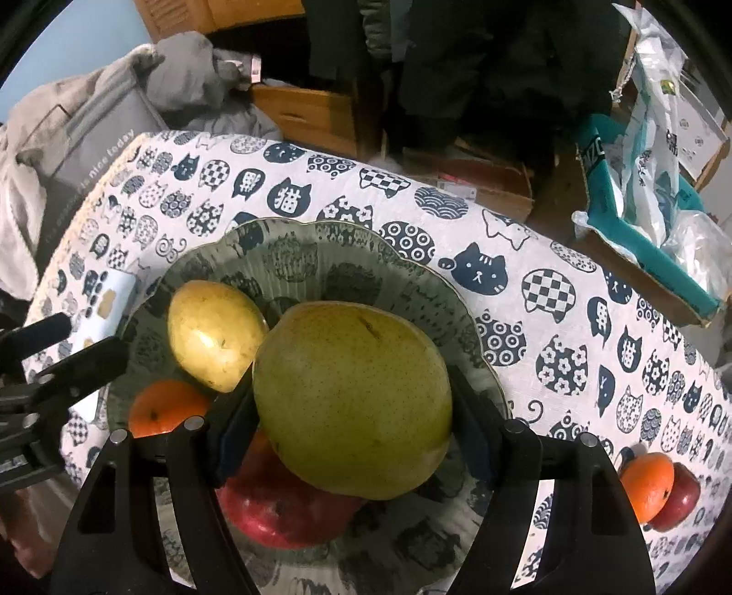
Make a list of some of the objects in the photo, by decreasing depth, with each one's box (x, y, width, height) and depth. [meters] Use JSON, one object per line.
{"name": "wooden drawer", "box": [252, 85, 106, 73], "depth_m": 0.593}
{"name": "cardboard box", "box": [402, 151, 132, 71], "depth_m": 0.479}
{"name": "orange fruit", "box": [128, 379, 82, 59], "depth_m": 0.128}
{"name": "red apple", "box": [217, 431, 149, 118], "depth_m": 0.093}

